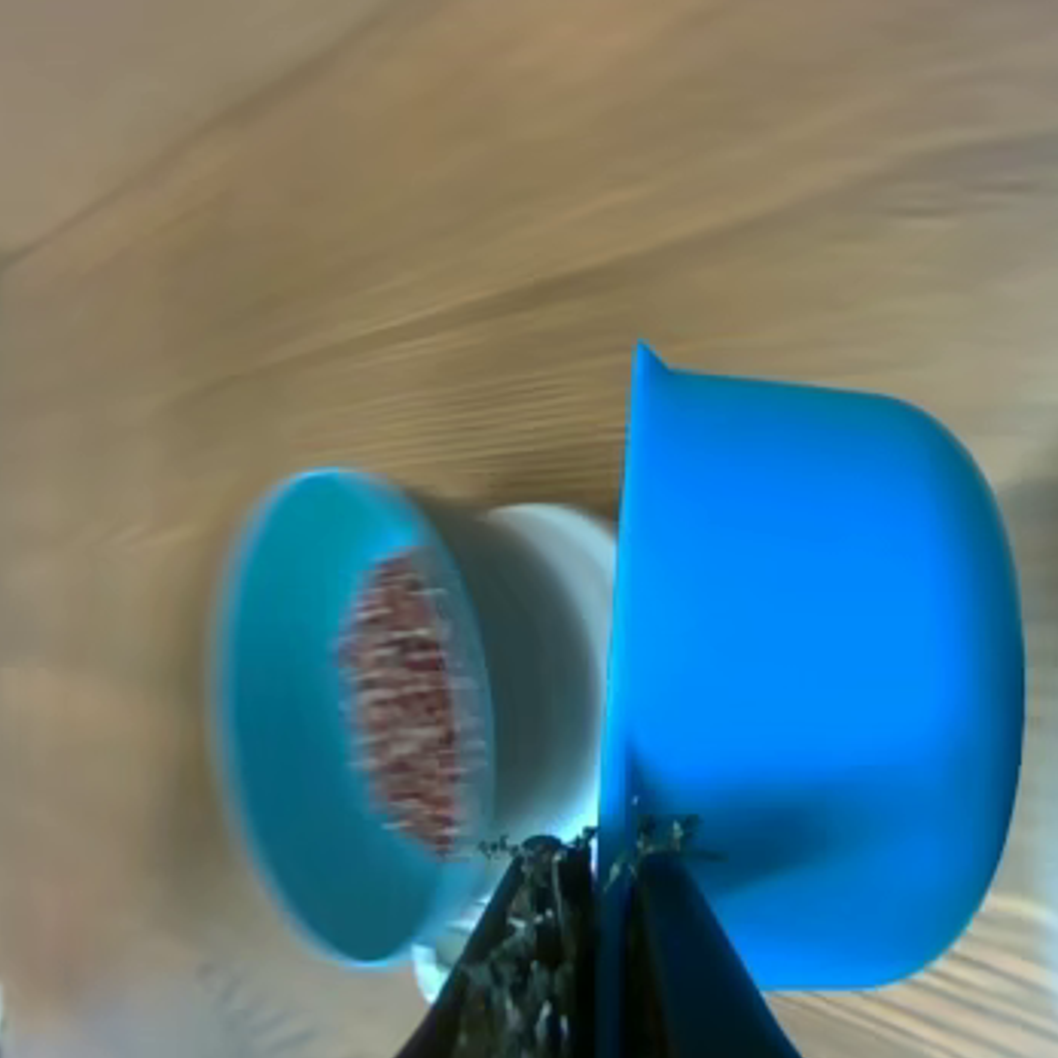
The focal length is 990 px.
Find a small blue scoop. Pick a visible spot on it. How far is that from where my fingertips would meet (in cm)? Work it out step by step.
Where the fingertips would meet: pixel (621, 892), depth ≈ 9.5 cm
Small blue scoop: pixel (818, 644), depth ≈ 10.3 cm
Ahead = object depth − fingertip depth = 10.3 − 9.5 = 0.8 cm
Right of the fingertips ≈ 2.0 cm
Down from the fingertips ≈ -2.3 cm
Total distance = √(ahead² + right² + down²) = √(0.8² + 2.0² + (-2.3)²) = 3.2 cm
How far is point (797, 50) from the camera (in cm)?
32.8
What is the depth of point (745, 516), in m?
0.107
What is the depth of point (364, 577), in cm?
39.7
